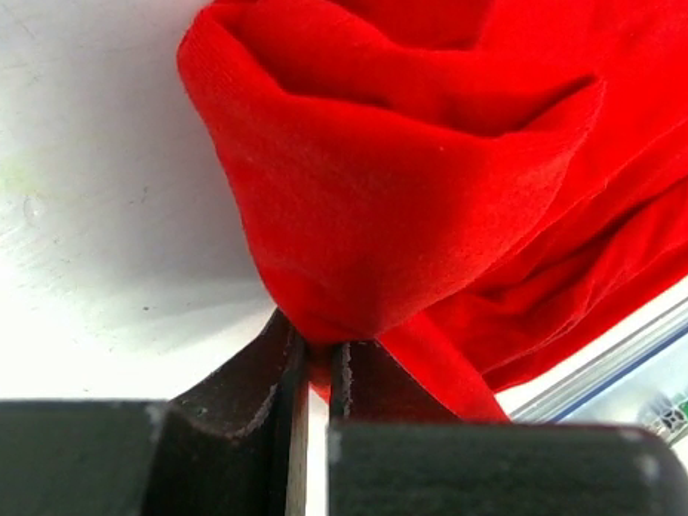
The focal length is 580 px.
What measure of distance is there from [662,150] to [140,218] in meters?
0.163

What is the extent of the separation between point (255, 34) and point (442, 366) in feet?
0.401

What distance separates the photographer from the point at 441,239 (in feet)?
0.319

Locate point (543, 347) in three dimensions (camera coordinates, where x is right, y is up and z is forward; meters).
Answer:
(0.076, -0.034, 0.221)

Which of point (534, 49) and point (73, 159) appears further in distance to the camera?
point (534, 49)

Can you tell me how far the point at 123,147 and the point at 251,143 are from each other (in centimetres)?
2.3

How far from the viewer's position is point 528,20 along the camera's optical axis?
0.384ft

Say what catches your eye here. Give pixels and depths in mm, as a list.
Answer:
- spread t-shirt (473, 143): 91 mm

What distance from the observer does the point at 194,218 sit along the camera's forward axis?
120 mm

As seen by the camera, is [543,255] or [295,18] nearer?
[295,18]

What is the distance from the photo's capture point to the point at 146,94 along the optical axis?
0.309 feet

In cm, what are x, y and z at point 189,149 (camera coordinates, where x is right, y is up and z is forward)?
(-2.8, 2.0, 10.6)

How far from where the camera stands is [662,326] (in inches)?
16.10

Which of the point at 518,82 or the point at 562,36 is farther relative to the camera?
the point at 562,36

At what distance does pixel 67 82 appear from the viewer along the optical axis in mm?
87

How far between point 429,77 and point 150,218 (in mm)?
60

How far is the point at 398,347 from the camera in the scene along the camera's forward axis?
6.67 inches

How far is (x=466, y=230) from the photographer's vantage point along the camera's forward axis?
9.7 cm
